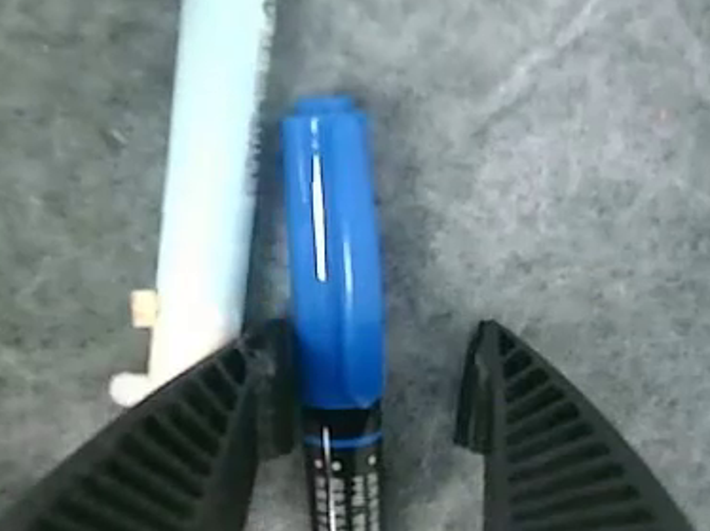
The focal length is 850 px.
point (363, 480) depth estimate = 0.120 metres
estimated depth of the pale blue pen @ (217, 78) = 0.107 metres
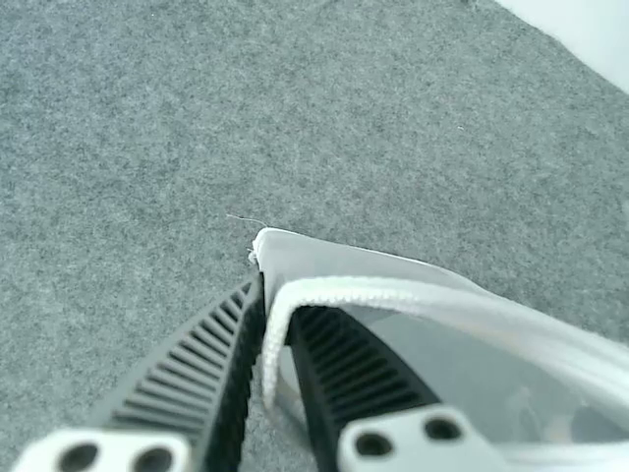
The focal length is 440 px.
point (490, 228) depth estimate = 0.318 metres
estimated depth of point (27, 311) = 0.266 metres
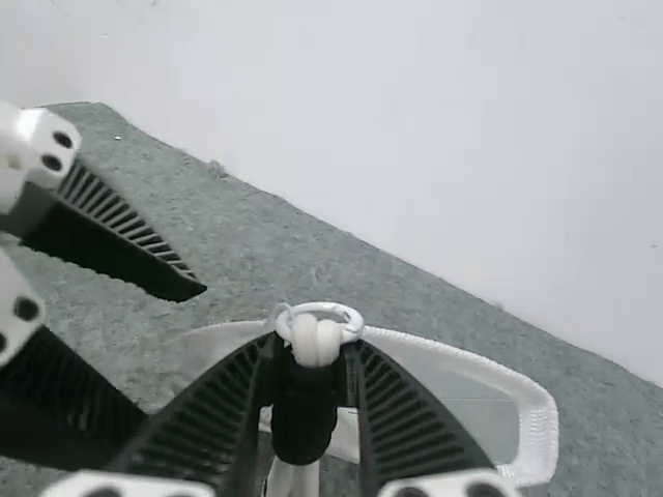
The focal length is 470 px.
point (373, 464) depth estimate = 0.083 metres
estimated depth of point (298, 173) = 0.583 metres
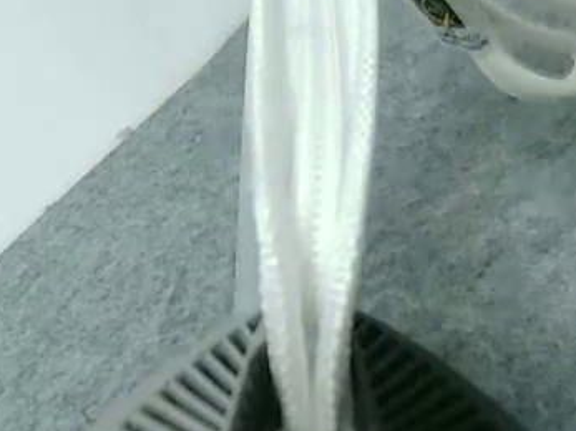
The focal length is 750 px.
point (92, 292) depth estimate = 0.388 metres
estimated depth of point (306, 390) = 0.115 metres
